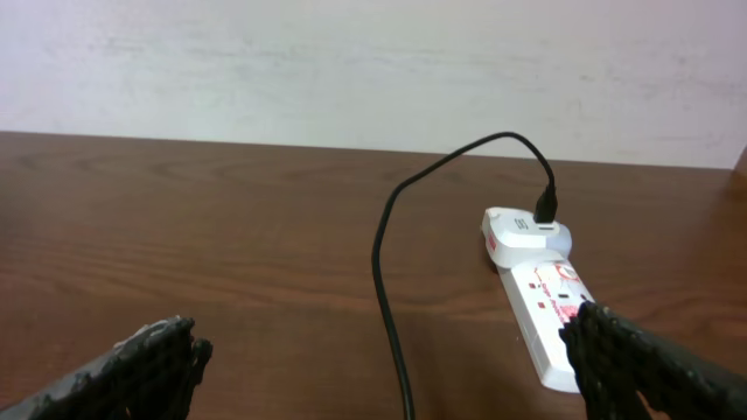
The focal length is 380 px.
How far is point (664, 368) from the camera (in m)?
0.07
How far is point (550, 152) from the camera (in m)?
0.61
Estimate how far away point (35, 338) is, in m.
0.29
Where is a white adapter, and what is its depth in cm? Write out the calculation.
Pixel: (528, 245)
Opposite edges: (512, 308), (580, 281)
Size in the image = sqrt((580 - 512)**2 + (308 - 281)**2) = 73 px
Physical size ~ 6.4 cm
Distance = focal length * physical size / size in the image = 380 * 6.4 / 73 = 33.3 cm
